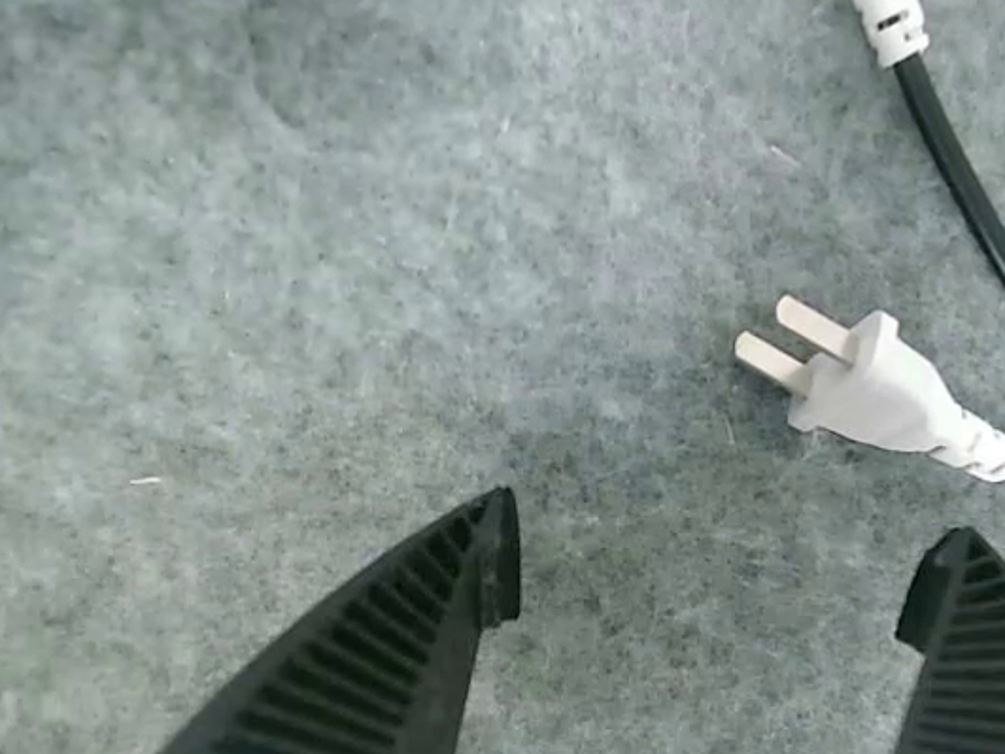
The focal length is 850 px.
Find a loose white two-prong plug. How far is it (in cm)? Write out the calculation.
Pixel: (875, 388)
Edges: (868, 443), (898, 332)
Apparent span = √((898 − 868)² + (443 − 332)²) = 115 px
True span ≈ 2.0 cm
Distance from the camera = focal length × true span ÷ apparent span = 850 × 2.0 ÷ 115 = 14.8 cm
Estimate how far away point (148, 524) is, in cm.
13.4
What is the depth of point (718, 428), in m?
0.153
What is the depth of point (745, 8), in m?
0.152
